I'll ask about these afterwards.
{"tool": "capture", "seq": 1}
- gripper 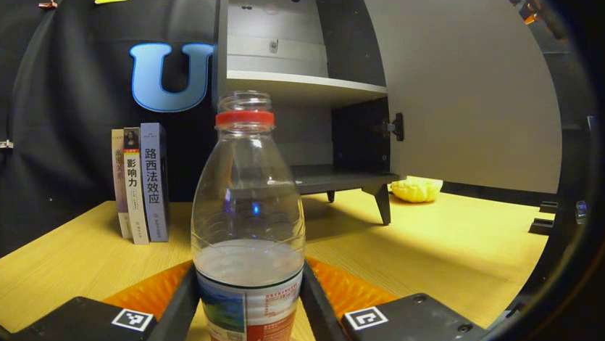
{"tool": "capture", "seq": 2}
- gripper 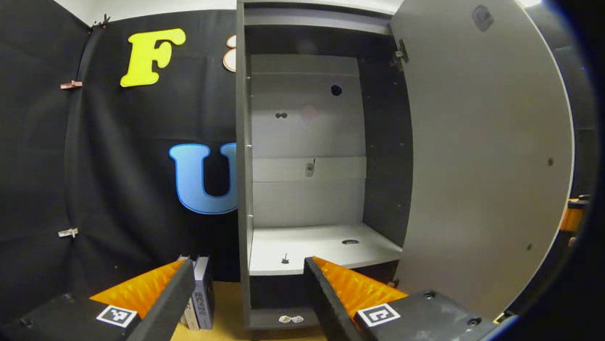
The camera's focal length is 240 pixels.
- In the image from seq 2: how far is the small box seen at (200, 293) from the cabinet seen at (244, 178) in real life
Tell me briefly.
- About 15.4 in apart.
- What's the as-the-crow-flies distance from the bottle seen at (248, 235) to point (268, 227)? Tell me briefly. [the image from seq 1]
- About 0.4 in.
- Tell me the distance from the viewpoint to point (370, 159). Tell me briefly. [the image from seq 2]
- Its depth is about 27.2 in.
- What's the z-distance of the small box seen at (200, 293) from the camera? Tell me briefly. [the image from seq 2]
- Maybe 18.8 in.
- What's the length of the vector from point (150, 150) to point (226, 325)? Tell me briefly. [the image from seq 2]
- They're about 30.4 in apart.
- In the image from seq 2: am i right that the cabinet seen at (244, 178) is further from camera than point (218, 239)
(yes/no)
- no
